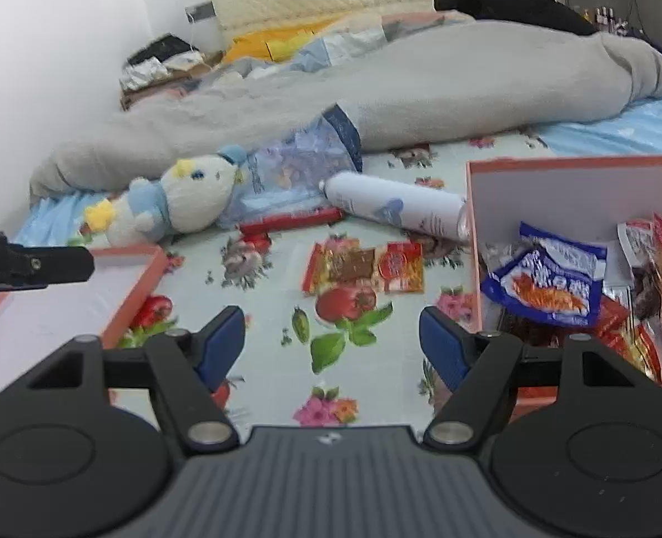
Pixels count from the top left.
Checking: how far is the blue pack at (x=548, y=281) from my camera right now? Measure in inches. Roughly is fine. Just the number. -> 14
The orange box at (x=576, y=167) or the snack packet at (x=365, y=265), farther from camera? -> snack packet
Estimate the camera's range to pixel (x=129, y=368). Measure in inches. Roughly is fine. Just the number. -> 3
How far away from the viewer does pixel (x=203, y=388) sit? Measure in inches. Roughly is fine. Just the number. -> 3
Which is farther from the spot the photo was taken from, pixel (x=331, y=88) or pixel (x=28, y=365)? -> pixel (x=331, y=88)
